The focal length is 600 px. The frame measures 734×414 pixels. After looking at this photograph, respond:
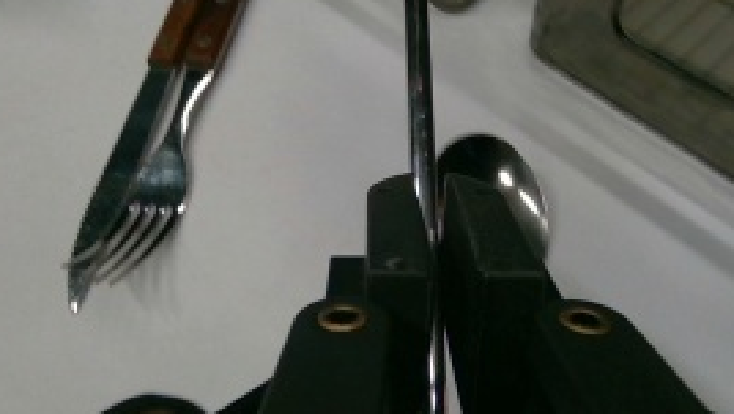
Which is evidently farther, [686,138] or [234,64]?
[234,64]

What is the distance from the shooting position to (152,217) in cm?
21.7

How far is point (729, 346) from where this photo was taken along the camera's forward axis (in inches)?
6.73

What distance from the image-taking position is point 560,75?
228 millimetres

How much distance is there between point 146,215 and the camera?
0.714 ft

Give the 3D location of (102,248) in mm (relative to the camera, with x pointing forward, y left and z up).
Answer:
(214, 95, -15)

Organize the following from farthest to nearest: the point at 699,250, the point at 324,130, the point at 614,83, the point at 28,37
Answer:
the point at 28,37, the point at 324,130, the point at 614,83, the point at 699,250

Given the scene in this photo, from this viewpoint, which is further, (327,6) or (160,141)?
(327,6)

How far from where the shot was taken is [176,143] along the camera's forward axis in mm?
231

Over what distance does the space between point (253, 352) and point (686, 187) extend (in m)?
0.152

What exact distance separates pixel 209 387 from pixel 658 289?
14.1 centimetres

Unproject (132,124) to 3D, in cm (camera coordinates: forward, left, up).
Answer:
(23.9, 9.4, 3.3)

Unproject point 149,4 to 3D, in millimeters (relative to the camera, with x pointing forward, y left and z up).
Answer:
(283, 105, 98)

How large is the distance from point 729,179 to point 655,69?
4.6cm

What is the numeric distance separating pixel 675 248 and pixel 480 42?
10.9 cm

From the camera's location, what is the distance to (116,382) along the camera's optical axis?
19.1 centimetres

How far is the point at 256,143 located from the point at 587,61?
5.01 inches

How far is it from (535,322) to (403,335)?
0.016 meters

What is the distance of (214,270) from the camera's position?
0.207m

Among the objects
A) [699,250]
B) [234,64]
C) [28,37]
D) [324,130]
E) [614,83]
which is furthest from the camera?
[28,37]

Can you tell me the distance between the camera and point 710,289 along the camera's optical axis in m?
0.180

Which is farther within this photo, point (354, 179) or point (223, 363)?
point (354, 179)

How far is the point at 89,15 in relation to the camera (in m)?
0.285
